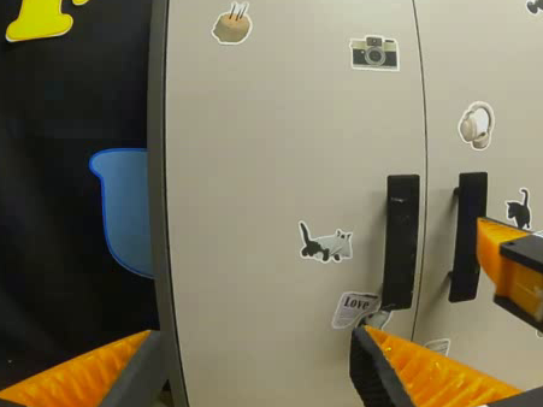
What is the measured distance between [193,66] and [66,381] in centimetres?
31.9

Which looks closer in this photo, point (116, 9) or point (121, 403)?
point (121, 403)

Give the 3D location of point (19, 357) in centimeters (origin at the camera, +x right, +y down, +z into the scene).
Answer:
(-65.6, 49.8, 79.9)

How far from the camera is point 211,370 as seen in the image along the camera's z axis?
0.397 metres

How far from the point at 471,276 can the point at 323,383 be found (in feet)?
0.699

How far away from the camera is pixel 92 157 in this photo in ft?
2.409

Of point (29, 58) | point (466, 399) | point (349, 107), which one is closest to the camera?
point (466, 399)

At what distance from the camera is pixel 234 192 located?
14.11 inches

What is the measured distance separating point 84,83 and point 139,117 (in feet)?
0.490

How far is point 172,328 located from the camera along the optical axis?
38.4 centimetres

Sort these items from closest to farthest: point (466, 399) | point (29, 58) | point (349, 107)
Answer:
point (466, 399)
point (349, 107)
point (29, 58)

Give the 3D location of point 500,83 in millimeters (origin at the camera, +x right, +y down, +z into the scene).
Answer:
(247, -135, 341)

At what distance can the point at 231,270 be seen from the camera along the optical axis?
0.373 m

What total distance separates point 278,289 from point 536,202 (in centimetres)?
30.2

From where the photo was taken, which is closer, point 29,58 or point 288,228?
point 288,228

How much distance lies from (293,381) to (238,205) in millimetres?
241

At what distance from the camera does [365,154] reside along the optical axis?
1.159 feet

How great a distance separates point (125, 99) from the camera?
71.6cm

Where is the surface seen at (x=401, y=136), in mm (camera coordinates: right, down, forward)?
(126, -70, 350)

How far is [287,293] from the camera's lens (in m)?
0.378

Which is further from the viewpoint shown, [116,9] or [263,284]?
[116,9]

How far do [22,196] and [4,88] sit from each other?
0.280m

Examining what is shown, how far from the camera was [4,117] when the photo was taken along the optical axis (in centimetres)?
68.1
